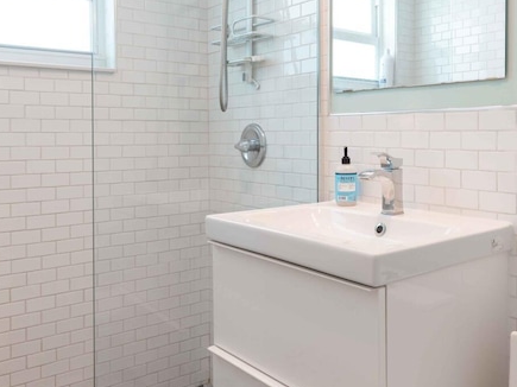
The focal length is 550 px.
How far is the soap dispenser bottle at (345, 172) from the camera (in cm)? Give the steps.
Edges: (347, 147), (346, 206)
Physical span: about 20.4 cm
Apparent span = sqrt((347 - 346)^2 + (206 - 147)^2) = 59 px
Distance = focal length * physical span / apparent span = 550 * 20.4 / 59 = 190.2 cm
